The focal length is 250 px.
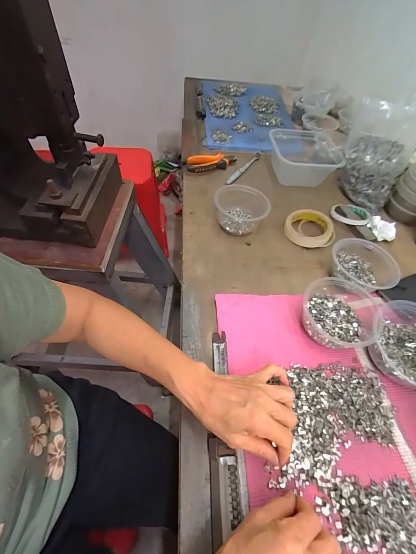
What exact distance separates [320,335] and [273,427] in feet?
0.568

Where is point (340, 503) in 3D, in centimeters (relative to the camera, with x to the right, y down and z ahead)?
(15.2, 26.1, 28.9)

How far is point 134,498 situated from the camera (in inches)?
17.85

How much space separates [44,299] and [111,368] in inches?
26.98

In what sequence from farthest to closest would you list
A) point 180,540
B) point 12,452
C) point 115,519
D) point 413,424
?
point 115,519, point 413,424, point 180,540, point 12,452

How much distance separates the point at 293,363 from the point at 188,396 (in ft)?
0.579

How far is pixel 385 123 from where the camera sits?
54.2 cm

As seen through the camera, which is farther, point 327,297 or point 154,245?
point 154,245

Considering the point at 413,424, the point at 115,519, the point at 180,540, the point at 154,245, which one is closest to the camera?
the point at 180,540

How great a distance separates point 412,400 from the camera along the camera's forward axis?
366 mm

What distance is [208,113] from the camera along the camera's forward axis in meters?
0.852

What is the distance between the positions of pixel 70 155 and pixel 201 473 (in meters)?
0.561

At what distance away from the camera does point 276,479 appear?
0.983ft

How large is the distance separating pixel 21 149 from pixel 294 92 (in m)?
0.936

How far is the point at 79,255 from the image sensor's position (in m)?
0.526

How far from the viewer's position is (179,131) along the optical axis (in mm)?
1392

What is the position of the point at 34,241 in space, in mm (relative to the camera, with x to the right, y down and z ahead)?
(-358, -73, 517)

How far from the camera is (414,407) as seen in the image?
36.1 cm

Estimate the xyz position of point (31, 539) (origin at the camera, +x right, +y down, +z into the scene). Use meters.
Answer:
(-0.222, 0.330, 0.316)

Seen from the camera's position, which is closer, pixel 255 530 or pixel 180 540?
pixel 255 530

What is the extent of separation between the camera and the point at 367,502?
0.288 m

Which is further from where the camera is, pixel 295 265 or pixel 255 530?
pixel 295 265

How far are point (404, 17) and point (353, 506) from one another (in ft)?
3.920
